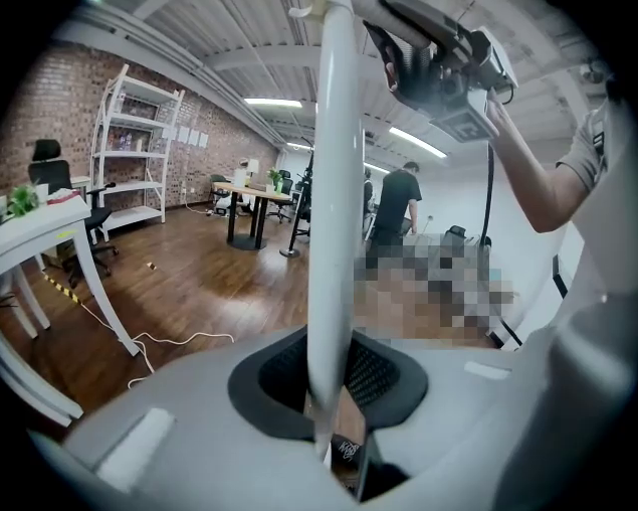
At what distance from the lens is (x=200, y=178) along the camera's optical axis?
277.8 centimetres

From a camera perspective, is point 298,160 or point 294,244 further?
point 298,160

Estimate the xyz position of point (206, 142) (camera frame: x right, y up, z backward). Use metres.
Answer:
(-2.553, 2.531, -2.456)

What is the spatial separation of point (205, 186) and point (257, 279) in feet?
10.940

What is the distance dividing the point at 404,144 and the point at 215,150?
16.609 ft

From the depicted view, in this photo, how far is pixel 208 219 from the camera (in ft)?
8.035

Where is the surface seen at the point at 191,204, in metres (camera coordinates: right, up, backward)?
(-2.963, 1.156, -2.811)

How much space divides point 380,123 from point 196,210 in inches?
180.40

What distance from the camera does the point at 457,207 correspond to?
263.0cm

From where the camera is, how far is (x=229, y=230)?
187.6 centimetres

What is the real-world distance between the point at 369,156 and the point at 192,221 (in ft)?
17.823

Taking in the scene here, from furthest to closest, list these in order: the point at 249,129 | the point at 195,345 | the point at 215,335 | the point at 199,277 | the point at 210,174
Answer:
the point at 249,129 → the point at 210,174 → the point at 199,277 → the point at 215,335 → the point at 195,345

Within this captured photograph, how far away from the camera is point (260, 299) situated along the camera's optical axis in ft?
3.956

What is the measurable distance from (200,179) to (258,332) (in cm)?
379.0

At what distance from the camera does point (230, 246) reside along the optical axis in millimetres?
1828

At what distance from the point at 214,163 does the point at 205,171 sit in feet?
1.166

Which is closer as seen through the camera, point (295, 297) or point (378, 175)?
point (295, 297)

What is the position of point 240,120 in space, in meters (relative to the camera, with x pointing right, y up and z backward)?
(-2.193, 3.735, -3.060)

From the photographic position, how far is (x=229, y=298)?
1.102 metres

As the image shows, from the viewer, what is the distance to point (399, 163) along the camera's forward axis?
439.4 centimetres

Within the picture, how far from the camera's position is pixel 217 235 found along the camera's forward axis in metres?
1.996

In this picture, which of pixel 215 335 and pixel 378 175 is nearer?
pixel 215 335

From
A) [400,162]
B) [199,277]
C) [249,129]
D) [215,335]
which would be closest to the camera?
[215,335]
